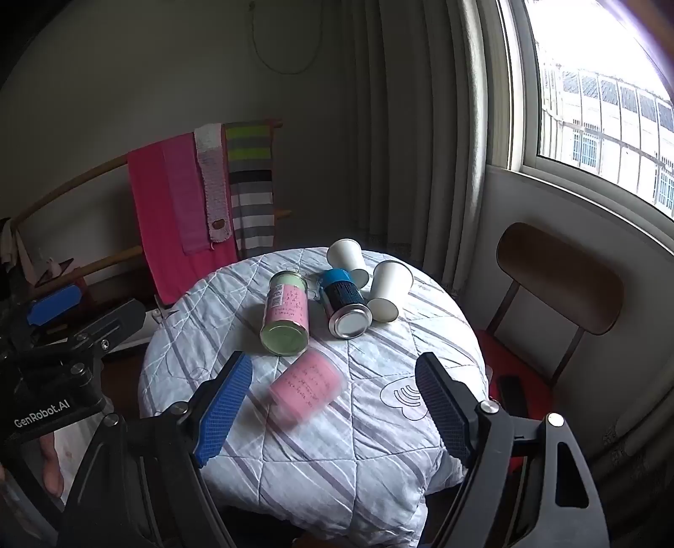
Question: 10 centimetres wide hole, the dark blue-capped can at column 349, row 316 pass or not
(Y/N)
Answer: Y.

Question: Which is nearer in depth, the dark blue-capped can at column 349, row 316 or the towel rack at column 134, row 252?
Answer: The dark blue-capped can is closer.

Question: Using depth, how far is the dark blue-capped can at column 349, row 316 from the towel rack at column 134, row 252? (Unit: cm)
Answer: About 122.1 centimetres apart.

